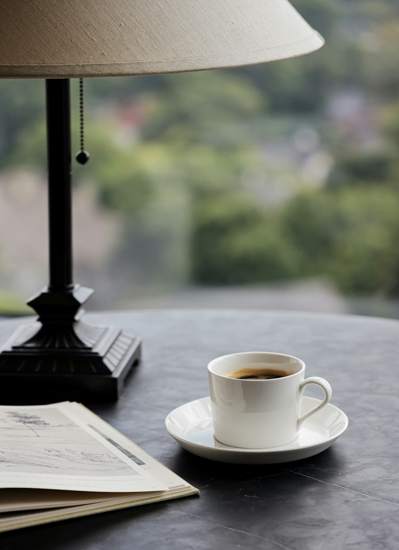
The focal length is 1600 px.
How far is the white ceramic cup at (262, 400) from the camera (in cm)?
131.5
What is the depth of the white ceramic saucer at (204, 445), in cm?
134.6
